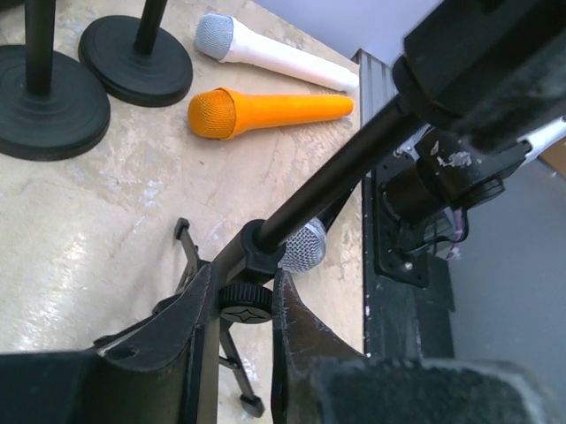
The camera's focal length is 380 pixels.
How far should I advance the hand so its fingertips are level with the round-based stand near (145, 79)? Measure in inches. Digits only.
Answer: 10.1
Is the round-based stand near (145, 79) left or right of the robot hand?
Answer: left
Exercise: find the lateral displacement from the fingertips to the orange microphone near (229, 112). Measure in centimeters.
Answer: left by 2.7
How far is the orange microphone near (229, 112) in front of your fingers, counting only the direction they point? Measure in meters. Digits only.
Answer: 0.225
